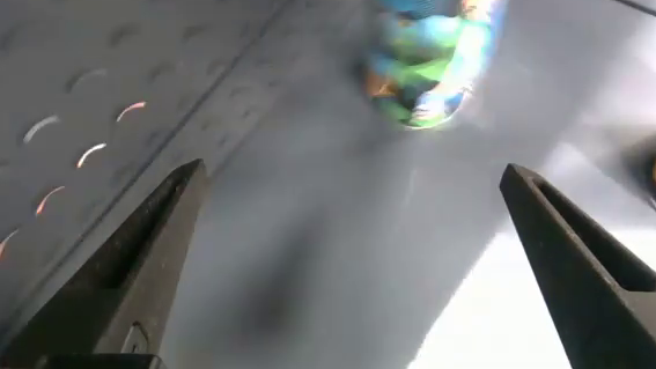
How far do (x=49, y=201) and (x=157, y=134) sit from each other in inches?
2.00

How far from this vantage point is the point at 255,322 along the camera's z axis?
0.660ft

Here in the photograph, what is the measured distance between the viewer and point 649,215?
19.9 centimetres

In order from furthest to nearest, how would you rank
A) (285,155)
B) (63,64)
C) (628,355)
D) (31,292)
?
1. (285,155)
2. (31,292)
3. (63,64)
4. (628,355)

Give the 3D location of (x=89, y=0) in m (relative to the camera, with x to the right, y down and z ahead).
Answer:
(-0.073, -0.056, 0.115)

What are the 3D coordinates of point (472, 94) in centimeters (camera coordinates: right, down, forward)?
(8.8, -5.5, 23.5)

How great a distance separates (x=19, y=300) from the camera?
0.166m

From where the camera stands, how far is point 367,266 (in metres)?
0.206

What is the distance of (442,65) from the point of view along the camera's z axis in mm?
194

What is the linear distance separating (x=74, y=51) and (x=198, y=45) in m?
0.052

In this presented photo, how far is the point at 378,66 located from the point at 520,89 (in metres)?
0.088

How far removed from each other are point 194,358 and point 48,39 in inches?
6.37

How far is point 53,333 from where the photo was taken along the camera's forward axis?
0.066m

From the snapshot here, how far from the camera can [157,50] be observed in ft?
0.478

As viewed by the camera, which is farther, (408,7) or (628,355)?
(408,7)

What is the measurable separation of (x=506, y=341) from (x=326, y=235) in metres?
0.105

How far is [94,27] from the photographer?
0.396ft

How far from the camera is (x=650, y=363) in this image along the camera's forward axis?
0.223 feet

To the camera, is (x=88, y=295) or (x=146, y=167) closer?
(x=88, y=295)

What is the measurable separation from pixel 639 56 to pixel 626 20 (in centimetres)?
2.7

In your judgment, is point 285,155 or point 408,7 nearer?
point 408,7

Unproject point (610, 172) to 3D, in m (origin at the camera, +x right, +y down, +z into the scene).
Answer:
(0.155, -0.006, 0.209)

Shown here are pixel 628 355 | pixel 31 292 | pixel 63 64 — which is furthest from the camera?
pixel 31 292
